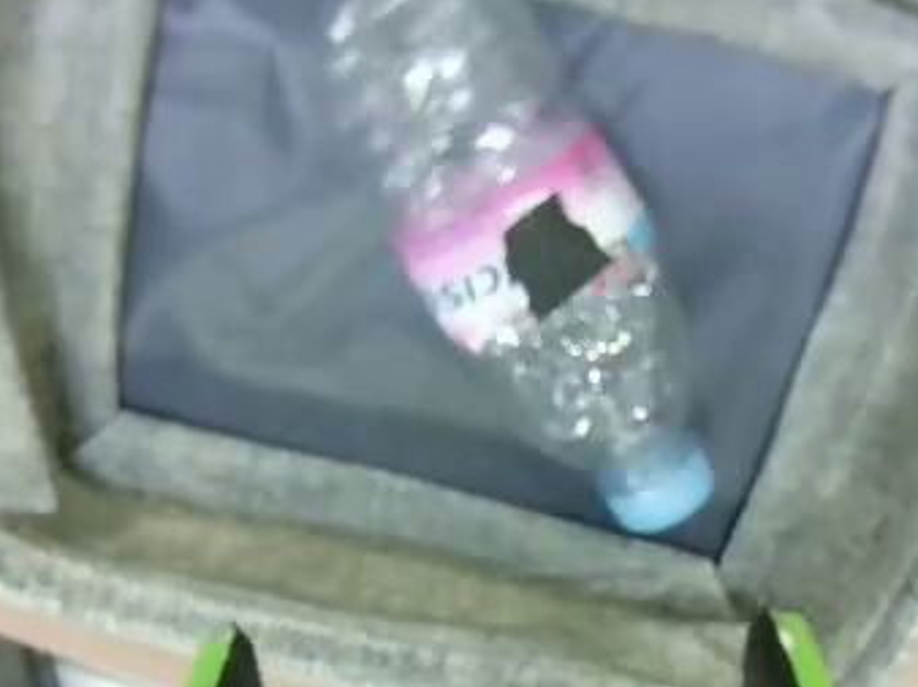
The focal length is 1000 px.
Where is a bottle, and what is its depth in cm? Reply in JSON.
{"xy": [522, 262], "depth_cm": 24.1}
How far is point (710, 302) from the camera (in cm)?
28.7
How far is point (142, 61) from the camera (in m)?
0.272
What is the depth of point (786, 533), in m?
0.307
